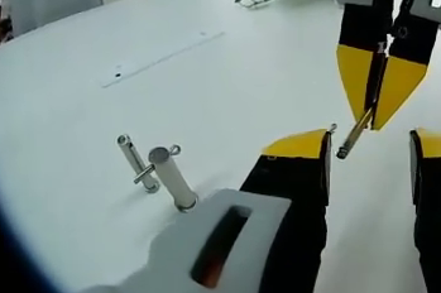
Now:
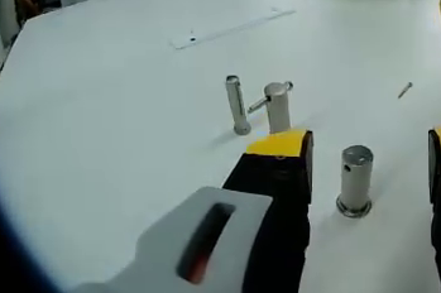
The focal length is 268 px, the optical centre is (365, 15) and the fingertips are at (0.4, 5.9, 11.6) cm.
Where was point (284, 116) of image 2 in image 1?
[177, 180]
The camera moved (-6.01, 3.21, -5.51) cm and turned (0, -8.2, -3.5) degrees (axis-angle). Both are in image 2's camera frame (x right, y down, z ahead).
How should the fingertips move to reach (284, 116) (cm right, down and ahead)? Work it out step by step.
Match in image 1: (177, 180)
Lens distortion: too large to triangulate
Depth ≈ 21.1 cm
Right of the camera ≈ -6.9 cm
Down from the camera ≈ 8.7 cm
From the fingertips = (right, down, depth) - fingertips = (-6.9, 8.7, 21.1) - (0.4, 5.9, 11.6) = (-7.3, 2.8, 9.5) cm
If I closed now, would that point be between the fingertips? no
